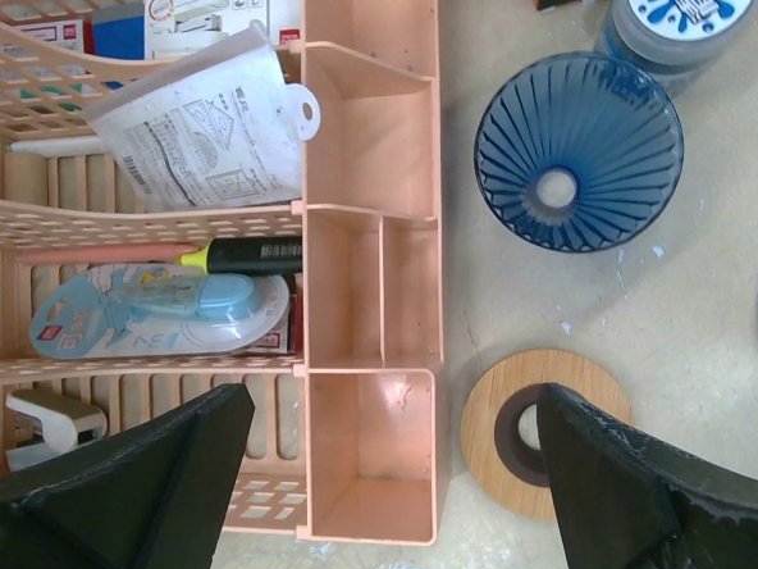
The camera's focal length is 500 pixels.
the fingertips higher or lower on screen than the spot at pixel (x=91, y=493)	higher
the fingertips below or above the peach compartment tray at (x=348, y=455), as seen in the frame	above
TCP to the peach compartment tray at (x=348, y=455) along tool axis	6 cm
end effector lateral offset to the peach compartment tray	3 cm left
